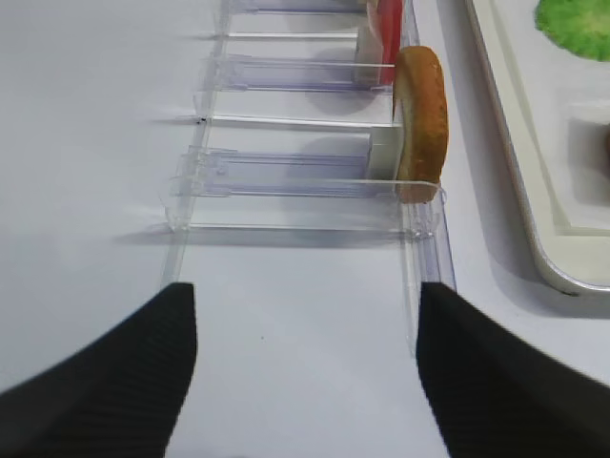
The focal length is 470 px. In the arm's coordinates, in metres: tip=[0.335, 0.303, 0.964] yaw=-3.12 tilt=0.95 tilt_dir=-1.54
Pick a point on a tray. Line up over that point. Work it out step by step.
Tray: at (540, 110)
Going straight down, the gripper lands at: (312, 418)
Error right in the picture ≈ 0.189 m
Error up in the picture ≈ 0.228 m
Picture right, in the arm's axes = (cos(yaw), sin(yaw)) = (cos(-3.12), sin(-3.12)) = (-1.000, -0.022)
Picture up, in the arm's axes = (-sin(yaw), cos(yaw)) = (0.022, -1.000)
Move = error right × picture right + error up × picture up = 0.189 × (-1.000, -0.022) + 0.228 × (0.022, -1.000) = (-0.184, -0.232) m
New position = tip + move = (0.335, 0.303) + (-0.184, -0.232) = (0.151, 0.071) m
Distance to move = √((-0.184)² + (-0.232)²) = 0.296 m
Already lined up (within 0.02 m)? 0.296 ≥ 0.02, so no
